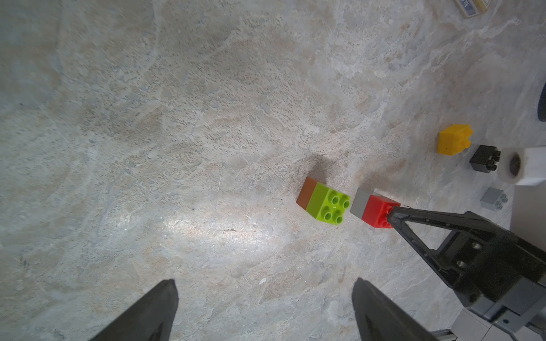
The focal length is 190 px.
sideways + vertical offset from gripper axis to the yellow brick
Shift 25.7 cm right and 1.3 cm up.
How far forward of the tool tip is the yellow brick, along the tool axis?
Looks like 18.9 cm.
